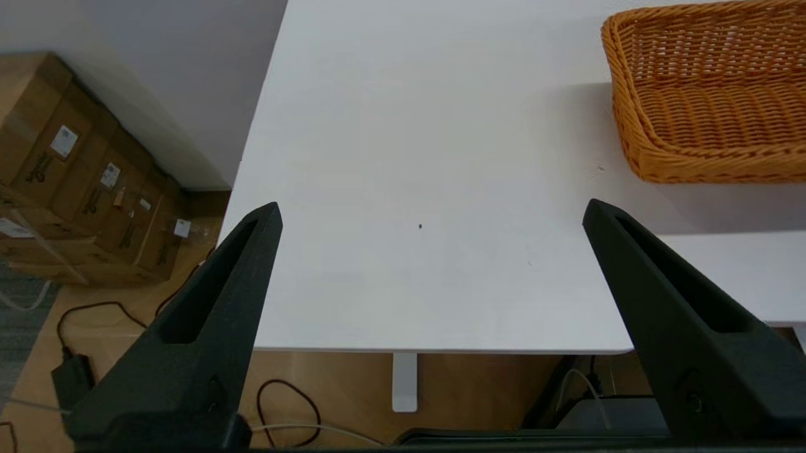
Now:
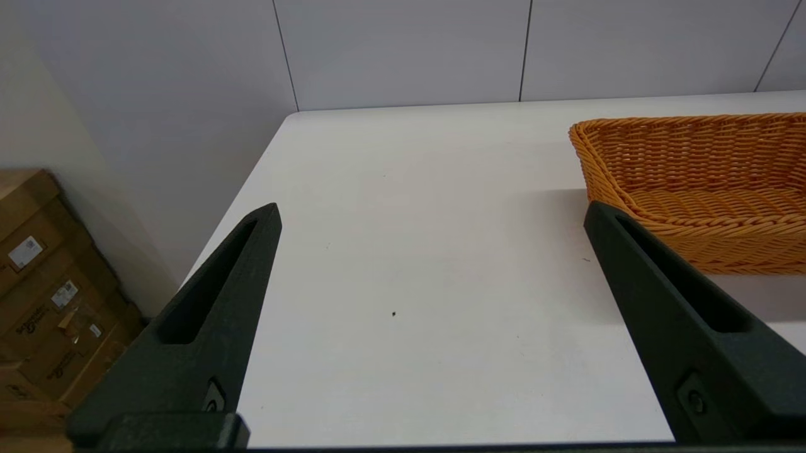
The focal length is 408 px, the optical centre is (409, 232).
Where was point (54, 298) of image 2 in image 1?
[102, 180]
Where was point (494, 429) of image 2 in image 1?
[503, 325]
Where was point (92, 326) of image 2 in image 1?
[141, 200]
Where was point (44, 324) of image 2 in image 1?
[102, 204]
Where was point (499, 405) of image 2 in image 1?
[509, 307]
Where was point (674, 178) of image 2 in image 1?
[709, 73]
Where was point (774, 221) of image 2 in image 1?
[787, 151]
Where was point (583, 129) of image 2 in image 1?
[617, 26]
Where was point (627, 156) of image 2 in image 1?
[662, 50]
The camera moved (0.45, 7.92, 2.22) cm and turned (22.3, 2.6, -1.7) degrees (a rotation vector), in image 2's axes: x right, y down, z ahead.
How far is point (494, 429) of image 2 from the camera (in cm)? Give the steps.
In image 1: (503, 325)
Lens distortion: small
Corrected for the turn = (503, 325) rotated by (-22.3, -2.6, 1.7) degrees = (494, 520)
Parallax in y = 520 - 429 = 91 px
Pixels from centre = 520 - 232 = 288 px
Depth = (focal length · move down - pixels from centre · move ahead) / parallax = (408 · 7.92 - 288 · 2.22) / 91 = (3231.36 - 639.36) / 91 = 2592 / 91 = 28.5 cm
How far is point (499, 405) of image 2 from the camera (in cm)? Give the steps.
In image 1: (509, 307)
Lens distortion: small
Corrected for the turn = (509, 307) rotated by (-22.3, -2.6, 1.7) degrees = (499, 495)
Parallax in y = 495 - 405 = 90 px
Pixels from centre = 495 - 232 = 263 px
Depth = (focal length · move down - pixels from centre · move ahead) / parallax = (408 · 7.92 - 263 · 2.22) / 90 = (3231.36 - 583.86) / 90 = 2647.5 / 90 = 29.4 cm
